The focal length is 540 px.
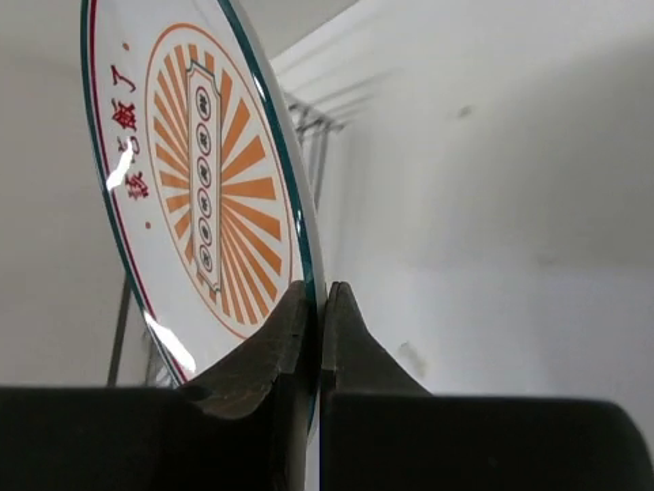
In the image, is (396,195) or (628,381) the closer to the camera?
(628,381)

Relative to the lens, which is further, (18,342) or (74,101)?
(74,101)

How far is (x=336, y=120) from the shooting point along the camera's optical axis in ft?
1.56

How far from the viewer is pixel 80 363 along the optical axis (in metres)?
0.77

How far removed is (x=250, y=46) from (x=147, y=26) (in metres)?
0.09

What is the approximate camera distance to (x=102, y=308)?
2.595 feet

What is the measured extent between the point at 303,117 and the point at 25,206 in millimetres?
455

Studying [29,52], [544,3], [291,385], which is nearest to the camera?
[291,385]

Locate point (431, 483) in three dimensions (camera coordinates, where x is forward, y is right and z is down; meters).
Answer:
(0.030, 0.006, 0.013)

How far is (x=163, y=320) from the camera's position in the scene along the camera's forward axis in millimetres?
264

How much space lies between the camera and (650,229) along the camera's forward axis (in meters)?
0.23

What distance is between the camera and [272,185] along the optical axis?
0.544 feet

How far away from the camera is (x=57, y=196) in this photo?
2.507 ft

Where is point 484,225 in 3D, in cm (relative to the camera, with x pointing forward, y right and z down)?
(31.6, 9.4, -1.2)

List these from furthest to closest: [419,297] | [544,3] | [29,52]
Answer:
[29,52]
[419,297]
[544,3]

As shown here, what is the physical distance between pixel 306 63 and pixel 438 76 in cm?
21.0

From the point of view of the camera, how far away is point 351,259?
0.43 meters

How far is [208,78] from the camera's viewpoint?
0.17m

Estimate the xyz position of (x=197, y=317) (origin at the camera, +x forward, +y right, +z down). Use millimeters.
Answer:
(242, -58, 32)

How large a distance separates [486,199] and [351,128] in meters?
0.17

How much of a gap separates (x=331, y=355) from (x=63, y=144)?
795 mm

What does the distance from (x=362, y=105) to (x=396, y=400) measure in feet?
1.42

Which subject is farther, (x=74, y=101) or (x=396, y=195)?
(x=74, y=101)
